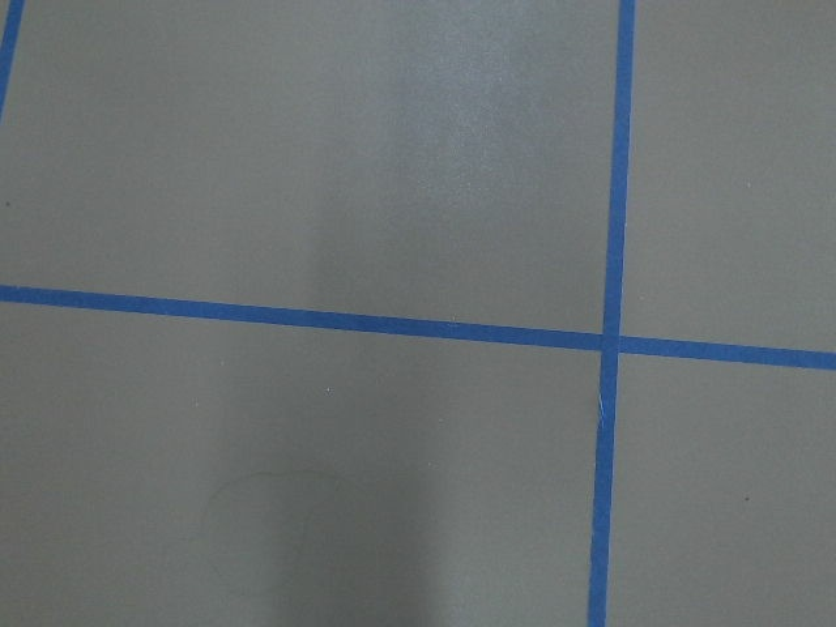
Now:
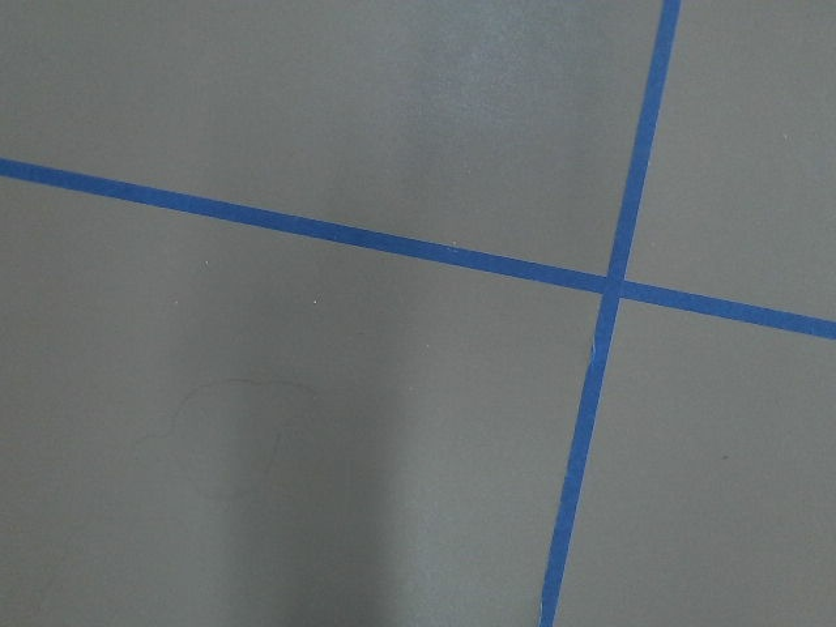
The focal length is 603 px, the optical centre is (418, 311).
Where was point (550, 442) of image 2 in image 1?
[571, 502]
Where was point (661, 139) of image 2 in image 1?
[634, 200]
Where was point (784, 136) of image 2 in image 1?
[749, 184]
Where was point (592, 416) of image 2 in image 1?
[609, 471]
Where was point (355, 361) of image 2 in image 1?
[372, 442]
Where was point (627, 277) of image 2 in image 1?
[622, 332]
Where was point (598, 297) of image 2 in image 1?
[598, 354]
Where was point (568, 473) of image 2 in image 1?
[594, 532]
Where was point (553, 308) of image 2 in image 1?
[555, 370]
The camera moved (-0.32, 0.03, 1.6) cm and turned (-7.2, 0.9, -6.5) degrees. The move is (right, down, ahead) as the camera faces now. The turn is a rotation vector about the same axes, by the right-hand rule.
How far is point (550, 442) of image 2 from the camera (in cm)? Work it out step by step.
Match in image 1: (571, 502)
Lens distortion: small
With the camera's turn undone = (571, 502) rotated by (7.2, -0.9, 6.5) degrees = (539, 436)
Disparity in x = 539 − 550 = -11 px
Pixels from centre = 539 − 418 = 121 px
Depth = (focal length × move right − pixels from centre × move ahead) ÷ disparity = (603 × (-0.32) − 121 × 1.6) ÷ (-11) = (-192.96 − 193.6) ÷ (-11) = -386.56 ÷ (-11) = 35.1 cm
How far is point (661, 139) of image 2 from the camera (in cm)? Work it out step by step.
Match in image 1: (634, 200)
Lens distortion: small
With the camera's turn undone = (634, 200) rotated by (7.2, -0.9, 6.5) degrees = (645, 146)
Disparity in x = 645 − 661 = -16 px
Pixels from centre = 645 − 418 = 227 px
Depth = (focal length × move right − pixels from centre × move ahead) ÷ disparity = (603 × (-0.32) − 227 × 1.6) ÷ (-16) = (-192.96 − 363.2) ÷ (-16) = -556.16 ÷ (-16) = 34.8 cm
